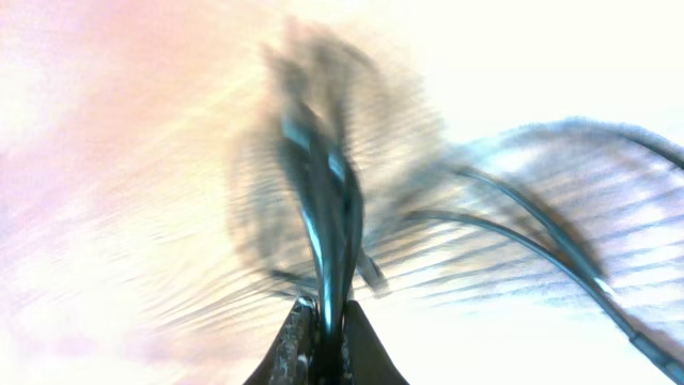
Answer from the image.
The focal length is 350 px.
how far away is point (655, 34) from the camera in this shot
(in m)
About 0.148 m.
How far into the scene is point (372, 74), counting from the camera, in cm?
Close to 22.1 cm.
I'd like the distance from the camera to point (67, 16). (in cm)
Looks like 44.7 cm.
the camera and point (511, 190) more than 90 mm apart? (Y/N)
Y
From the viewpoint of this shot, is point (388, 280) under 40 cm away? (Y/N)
Y
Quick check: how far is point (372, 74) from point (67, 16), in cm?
The distance is about 46.3 cm.
